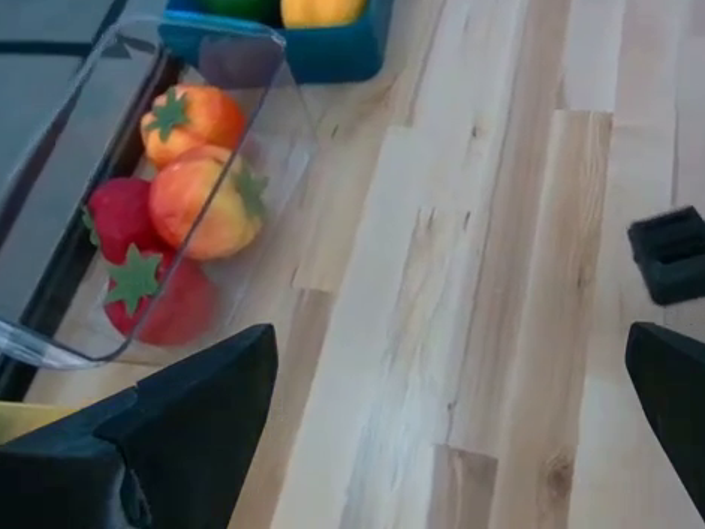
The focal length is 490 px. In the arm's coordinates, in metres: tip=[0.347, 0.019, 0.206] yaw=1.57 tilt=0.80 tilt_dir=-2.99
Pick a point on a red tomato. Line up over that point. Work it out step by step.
Red tomato: at (178, 321)
Going straight down, the gripper lands at: (481, 440)
Offset right in the picture ≈ -0.193 m
Offset up in the picture ≈ 0.075 m
Picture right, in the arm's axes = (cos(yaw), sin(yaw)) = (cos(1.57), sin(1.57)) = (0.001, 1.000)
Picture up, in the arm's axes = (-sin(yaw), cos(yaw)) = (-1.000, 0.001)
Move = offset right × picture right + offset up × picture up = -0.193 × (0.001, 1.000) + 0.075 × (-1.000, 0.001) = (-0.075, -0.193) m
Target = tip + move = (0.347, 0.019) + (-0.075, -0.193) = (0.272, -0.174) m
Distance to move = √((-0.075)² + (-0.193)²) = 0.207 m
Lined up already (within 0.02 m)? 0.207 ≥ 0.02, so no
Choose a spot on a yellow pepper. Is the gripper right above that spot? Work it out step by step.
Yellow pepper: at (324, 14)
Going straight down, the gripper lands at: (481, 440)
Offset right in the picture ≈ -0.101 m
Offset up in the picture ≈ 0.318 m
Picture right, in the arm's axes = (cos(yaw), sin(yaw)) = (cos(1.57), sin(1.57)) = (0.001, 1.000)
Picture up, in the arm's axes = (-sin(yaw), cos(yaw)) = (-1.000, 0.001)
Move = offset right × picture right + offset up × picture up = -0.101 × (0.001, 1.000) + 0.318 × (-1.000, 0.001) = (-0.318, -0.101) m
Target = tip + move = (0.347, 0.019) + (-0.318, -0.101) = (0.029, -0.082) m
Distance to move = √((-0.318)² + (-0.101)²) = 0.334 m
Lined up (within 0.02 m)? 0.334 ≥ 0.02, so no
